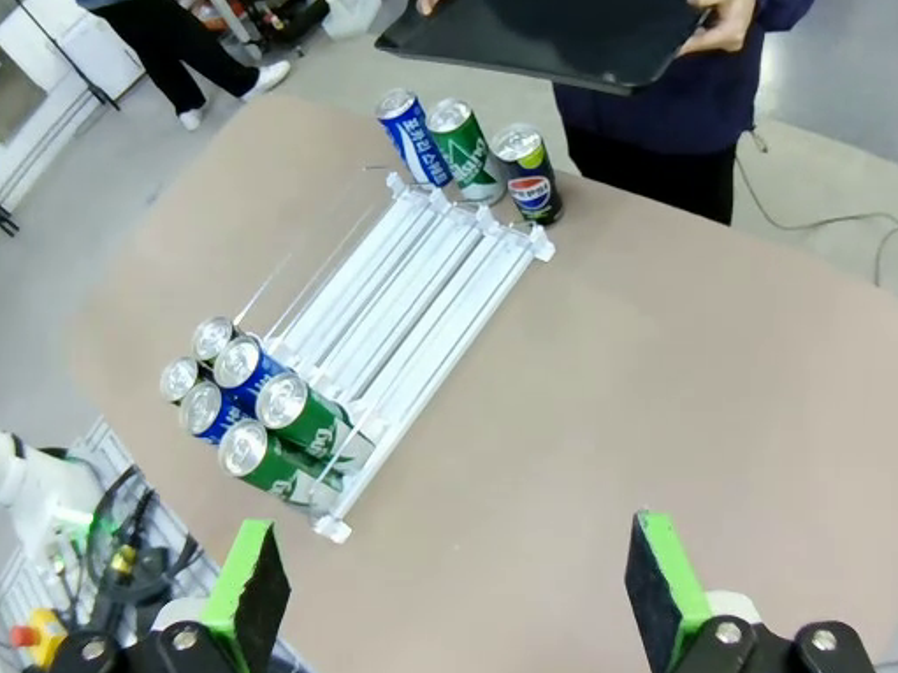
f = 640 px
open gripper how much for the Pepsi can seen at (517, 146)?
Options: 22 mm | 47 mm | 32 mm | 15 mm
47 mm
